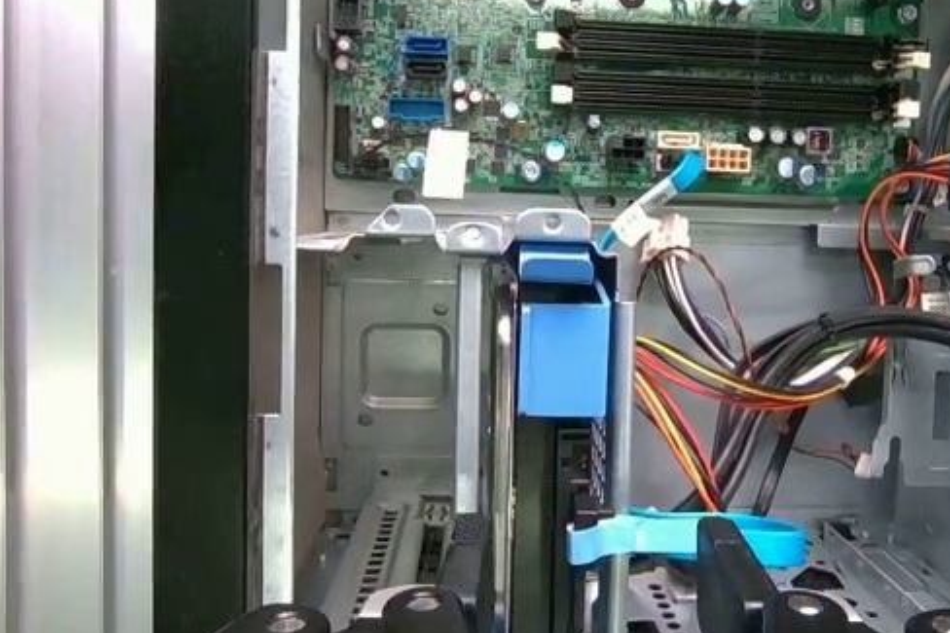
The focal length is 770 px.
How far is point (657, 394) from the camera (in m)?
0.272
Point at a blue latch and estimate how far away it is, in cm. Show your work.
Pixel: (567, 308)
Edges: (520, 331), (610, 331)
Apparent size = 610 - 520 = 90 px
Real size ≈ 2.1 cm
Distance from the camera = focal length × real size / apparent size = 770 × 2.1 / 90 = 18.0 cm
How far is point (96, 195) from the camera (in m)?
0.322
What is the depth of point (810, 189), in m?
0.327
